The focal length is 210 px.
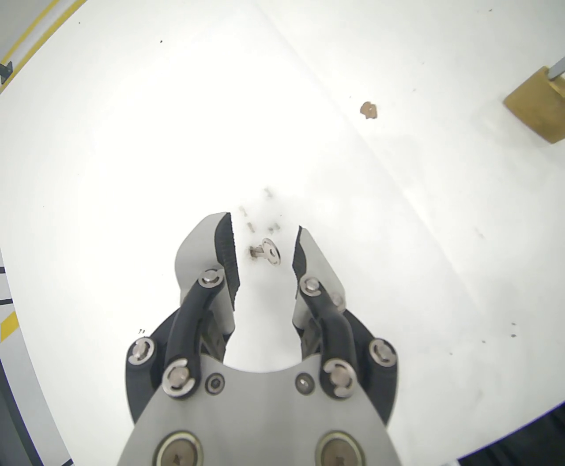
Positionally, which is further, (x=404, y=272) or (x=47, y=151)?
(x=47, y=151)

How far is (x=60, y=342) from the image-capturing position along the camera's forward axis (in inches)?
7.72

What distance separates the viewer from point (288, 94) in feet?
0.531

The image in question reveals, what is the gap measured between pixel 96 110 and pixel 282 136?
19.7 centimetres

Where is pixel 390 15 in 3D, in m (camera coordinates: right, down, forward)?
(0.096, -0.173, 0.149)

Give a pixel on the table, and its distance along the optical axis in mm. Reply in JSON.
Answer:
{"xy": [131, 131], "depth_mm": 191}

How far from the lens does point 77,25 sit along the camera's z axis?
0.225m

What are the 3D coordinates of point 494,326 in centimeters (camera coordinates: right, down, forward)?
(14.7, 5.9, 12.4)

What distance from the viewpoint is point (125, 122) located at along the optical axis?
7.62 inches

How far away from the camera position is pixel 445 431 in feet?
0.415

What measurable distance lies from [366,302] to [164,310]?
0.157 m

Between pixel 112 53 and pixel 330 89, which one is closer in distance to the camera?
pixel 330 89

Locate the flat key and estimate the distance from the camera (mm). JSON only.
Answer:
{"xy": [267, 252], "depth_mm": 154}

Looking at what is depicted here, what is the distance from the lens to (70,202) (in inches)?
7.94

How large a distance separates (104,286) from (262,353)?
0.507ft

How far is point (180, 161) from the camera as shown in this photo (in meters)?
0.178

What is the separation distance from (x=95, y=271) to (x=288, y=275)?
0.180 meters

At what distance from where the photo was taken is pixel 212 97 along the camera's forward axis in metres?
0.176
